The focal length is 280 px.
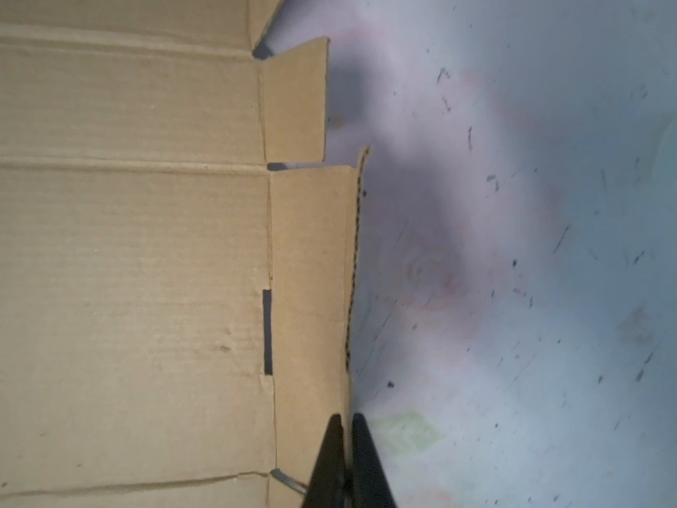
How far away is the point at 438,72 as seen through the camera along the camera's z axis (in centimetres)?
13.8

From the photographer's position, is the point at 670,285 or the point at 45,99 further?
the point at 670,285

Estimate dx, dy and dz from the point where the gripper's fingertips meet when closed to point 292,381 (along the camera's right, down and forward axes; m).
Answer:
(-0.022, 0.002, 0.040)

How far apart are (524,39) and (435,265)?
111mm

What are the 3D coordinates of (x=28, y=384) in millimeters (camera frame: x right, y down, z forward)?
(-136, 54, 126)

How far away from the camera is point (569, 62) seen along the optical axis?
147 mm

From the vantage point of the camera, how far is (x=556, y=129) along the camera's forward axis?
0.500 feet

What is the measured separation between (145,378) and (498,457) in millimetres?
218

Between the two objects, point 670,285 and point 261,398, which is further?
point 670,285

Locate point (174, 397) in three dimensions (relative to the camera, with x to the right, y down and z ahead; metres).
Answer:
(-0.078, 0.064, 0.135)

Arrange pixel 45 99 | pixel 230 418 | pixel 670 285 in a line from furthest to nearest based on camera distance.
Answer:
1. pixel 670 285
2. pixel 230 418
3. pixel 45 99

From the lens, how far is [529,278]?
165mm

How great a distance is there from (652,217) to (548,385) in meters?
0.115

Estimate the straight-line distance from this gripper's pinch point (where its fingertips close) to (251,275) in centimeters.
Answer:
7.1

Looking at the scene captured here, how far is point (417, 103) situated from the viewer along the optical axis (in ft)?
0.457

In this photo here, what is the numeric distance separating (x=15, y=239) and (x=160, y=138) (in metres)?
0.070

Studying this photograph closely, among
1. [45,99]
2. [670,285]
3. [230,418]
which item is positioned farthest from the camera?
[670,285]

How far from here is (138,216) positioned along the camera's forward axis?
0.398 ft

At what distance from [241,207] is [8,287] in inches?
3.92

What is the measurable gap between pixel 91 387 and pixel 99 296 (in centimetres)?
4.1

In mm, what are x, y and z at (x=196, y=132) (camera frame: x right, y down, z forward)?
(-57, -46, 119)

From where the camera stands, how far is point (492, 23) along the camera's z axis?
0.138 m

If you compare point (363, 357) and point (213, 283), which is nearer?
point (213, 283)

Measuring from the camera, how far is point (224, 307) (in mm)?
131

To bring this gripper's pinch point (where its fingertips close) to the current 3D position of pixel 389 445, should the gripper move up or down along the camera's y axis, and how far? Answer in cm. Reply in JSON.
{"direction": "down", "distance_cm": 5.5}

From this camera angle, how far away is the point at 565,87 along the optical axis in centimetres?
14.9

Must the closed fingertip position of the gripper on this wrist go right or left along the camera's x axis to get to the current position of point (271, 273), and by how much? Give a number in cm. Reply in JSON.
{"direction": "left", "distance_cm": 3.1}
